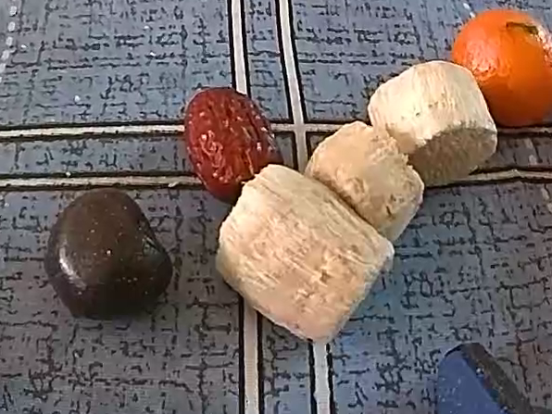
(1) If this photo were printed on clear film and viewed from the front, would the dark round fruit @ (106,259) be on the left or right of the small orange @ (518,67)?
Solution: Left.
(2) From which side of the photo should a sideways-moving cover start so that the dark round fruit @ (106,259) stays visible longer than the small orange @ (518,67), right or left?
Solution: Right.
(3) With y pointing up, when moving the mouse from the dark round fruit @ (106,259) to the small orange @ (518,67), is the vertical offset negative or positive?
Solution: Positive.
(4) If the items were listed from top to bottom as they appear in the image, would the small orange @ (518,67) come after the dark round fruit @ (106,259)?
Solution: No.
